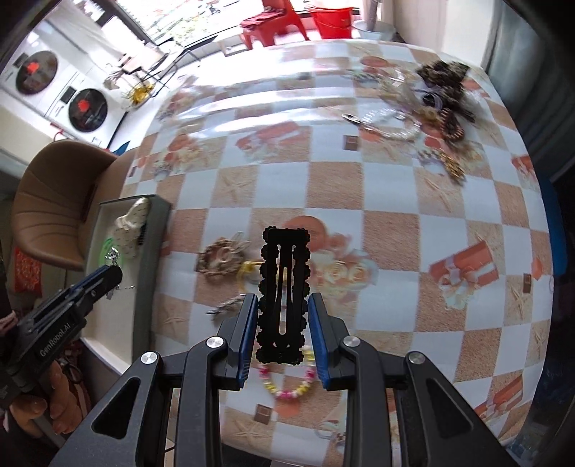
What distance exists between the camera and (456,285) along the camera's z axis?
185 millimetres

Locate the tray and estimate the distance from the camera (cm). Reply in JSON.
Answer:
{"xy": [151, 252], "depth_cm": 28.7}

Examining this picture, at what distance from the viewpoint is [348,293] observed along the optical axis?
220mm

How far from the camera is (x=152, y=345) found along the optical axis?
0.27m

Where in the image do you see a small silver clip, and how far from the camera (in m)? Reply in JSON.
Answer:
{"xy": [226, 305], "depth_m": 0.248}

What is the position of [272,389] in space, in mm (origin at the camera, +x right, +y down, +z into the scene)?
(-11, 163, 213)

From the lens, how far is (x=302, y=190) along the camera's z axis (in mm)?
261

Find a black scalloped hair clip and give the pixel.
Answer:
(284, 291)

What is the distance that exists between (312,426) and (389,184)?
297 mm

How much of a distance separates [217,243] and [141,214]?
0.467ft

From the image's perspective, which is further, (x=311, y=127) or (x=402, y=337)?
(x=311, y=127)

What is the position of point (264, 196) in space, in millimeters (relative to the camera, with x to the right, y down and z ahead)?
(-22, -61, 273)

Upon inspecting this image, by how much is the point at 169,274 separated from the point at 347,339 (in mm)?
285

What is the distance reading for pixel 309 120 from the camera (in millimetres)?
283

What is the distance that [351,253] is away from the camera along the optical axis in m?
0.23

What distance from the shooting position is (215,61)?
398 millimetres

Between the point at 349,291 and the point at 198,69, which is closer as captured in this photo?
the point at 349,291

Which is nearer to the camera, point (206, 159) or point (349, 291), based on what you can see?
point (349, 291)

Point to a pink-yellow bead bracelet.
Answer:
[288, 384]

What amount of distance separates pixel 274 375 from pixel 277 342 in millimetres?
137

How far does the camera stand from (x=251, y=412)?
8.32 inches
